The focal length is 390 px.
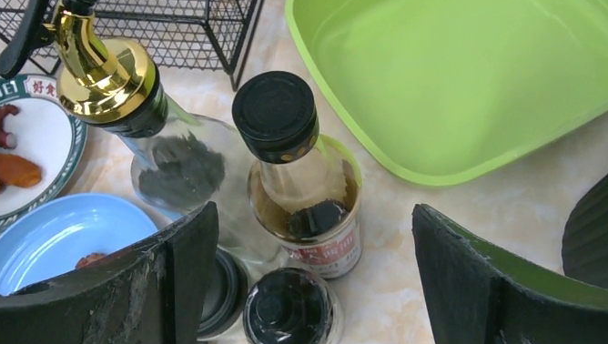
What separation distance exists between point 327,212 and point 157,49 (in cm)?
39.0

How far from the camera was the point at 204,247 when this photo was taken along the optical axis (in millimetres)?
133

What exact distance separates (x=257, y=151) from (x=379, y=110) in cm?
28.9

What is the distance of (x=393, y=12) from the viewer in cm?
46.8

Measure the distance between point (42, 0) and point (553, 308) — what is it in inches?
5.75

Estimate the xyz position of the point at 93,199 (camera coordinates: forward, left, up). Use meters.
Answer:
(0.399, 0.208, -0.027)

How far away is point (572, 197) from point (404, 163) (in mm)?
161

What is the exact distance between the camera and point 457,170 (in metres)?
0.381

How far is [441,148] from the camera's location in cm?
39.3

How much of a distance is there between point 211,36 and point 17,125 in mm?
275

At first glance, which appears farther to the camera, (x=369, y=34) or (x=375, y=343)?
(x=369, y=34)

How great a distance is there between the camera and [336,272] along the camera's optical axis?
321 mm

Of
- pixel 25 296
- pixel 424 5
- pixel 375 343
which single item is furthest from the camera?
pixel 424 5

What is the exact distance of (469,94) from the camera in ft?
1.351

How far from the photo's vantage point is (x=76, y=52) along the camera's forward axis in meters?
0.132

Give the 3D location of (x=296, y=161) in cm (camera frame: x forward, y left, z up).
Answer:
(16.0, 0.3, 0.4)

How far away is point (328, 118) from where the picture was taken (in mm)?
427

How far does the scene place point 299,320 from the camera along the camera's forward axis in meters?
0.238

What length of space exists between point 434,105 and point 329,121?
11.4 cm

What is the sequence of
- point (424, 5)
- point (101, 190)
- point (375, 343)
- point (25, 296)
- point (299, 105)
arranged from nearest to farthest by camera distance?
point (25, 296)
point (299, 105)
point (375, 343)
point (101, 190)
point (424, 5)

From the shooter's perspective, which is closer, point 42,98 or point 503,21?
point 503,21

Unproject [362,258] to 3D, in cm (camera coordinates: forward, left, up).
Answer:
(36.5, -5.5, -8.0)

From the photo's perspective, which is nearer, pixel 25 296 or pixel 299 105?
pixel 25 296
